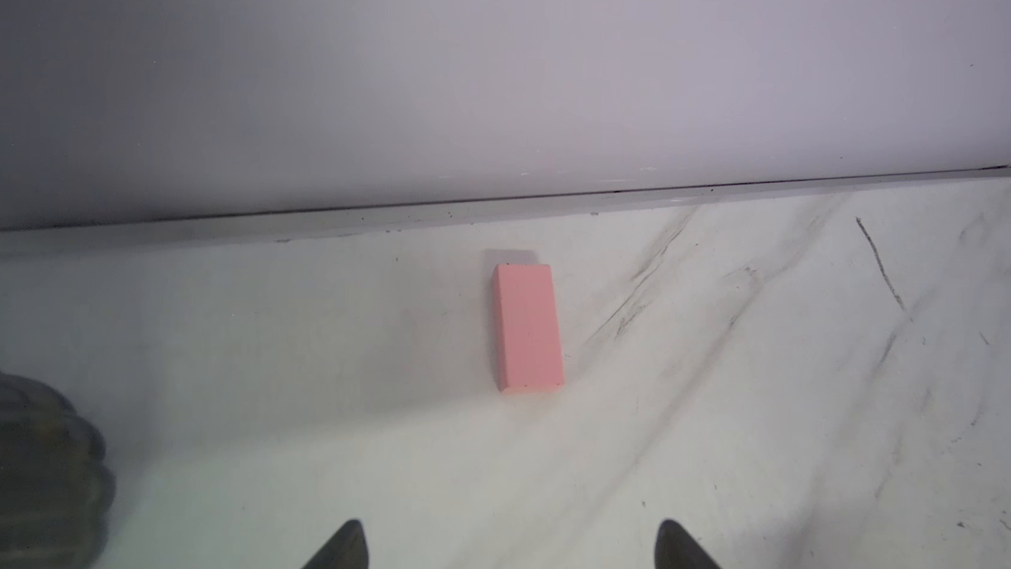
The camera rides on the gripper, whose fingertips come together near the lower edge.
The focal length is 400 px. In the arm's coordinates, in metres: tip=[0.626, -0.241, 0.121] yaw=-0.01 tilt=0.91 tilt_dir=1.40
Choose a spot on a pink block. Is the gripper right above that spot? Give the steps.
Pink block: at (531, 369)
Going straight down, the gripper lands at: (469, 533)
Gap right in the picture ~ 0.024 m
Gap up in the picture ~ 0.065 m
Picture right, in the arm's axes = (cos(yaw), sin(yaw)) = (cos(-0.01), sin(-0.01)) = (1.000, -0.010)
Picture up, in the arm's axes = (-sin(yaw), cos(yaw)) = (0.010, 1.000)
Move = gap right * picture right + gap up * picture up = 0.024 * (1.000, -0.010) + 0.065 * (0.010, 1.000) = (0.025, 0.065) m
New position = tip + move = (0.626, -0.241) + (0.025, 0.065) = (0.651, -0.176) m
Length of the move = sqrt(0.025**2 + 0.065**2) = 0.070 m
Lined up (within 0.02 m)? 0.070 >= 0.02, so no
